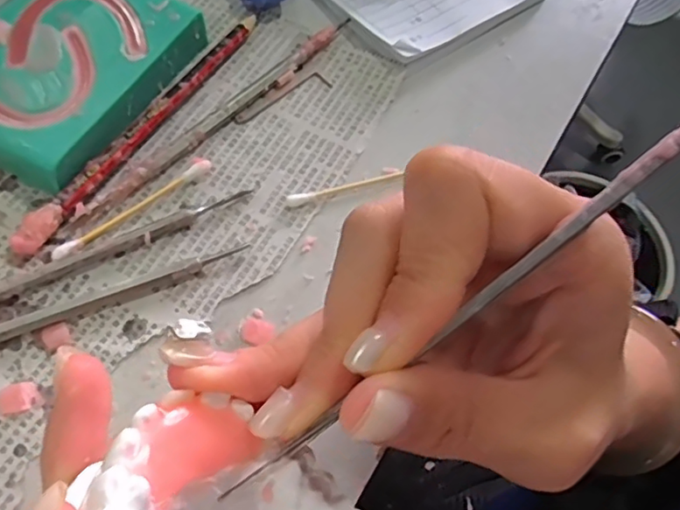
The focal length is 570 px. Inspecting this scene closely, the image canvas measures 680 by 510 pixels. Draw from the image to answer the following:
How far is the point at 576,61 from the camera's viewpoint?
30.5 cm

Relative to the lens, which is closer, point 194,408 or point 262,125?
point 194,408

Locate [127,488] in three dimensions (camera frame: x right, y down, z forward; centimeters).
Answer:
(-3.7, 4.1, 9.7)

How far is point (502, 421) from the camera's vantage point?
5.11 inches

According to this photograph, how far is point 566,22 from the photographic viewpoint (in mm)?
319

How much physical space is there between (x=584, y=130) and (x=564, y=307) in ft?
4.611

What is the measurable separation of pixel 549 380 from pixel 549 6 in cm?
25.0

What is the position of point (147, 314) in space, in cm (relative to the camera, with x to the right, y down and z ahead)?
(-7.3, 2.3, 21.3)

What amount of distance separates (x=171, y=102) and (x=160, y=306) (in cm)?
9.5

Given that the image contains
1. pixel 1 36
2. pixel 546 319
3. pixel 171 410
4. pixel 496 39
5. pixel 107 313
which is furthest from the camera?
pixel 496 39

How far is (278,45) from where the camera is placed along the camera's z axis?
0.283 meters

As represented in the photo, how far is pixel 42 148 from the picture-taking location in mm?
216

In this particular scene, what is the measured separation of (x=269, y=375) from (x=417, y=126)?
174 millimetres

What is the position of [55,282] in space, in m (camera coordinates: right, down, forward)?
(-0.110, 0.011, 0.214)

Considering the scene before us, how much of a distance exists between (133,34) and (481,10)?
0.562ft

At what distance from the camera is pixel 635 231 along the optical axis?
1.005m

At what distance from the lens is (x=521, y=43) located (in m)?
0.303

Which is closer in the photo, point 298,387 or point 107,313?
point 298,387

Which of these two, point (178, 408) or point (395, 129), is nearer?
point (178, 408)

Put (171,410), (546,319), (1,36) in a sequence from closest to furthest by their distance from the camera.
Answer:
1. (171,410)
2. (546,319)
3. (1,36)

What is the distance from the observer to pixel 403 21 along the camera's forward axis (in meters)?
0.288

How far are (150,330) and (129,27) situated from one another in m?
0.137

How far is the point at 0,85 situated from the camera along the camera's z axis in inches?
8.96
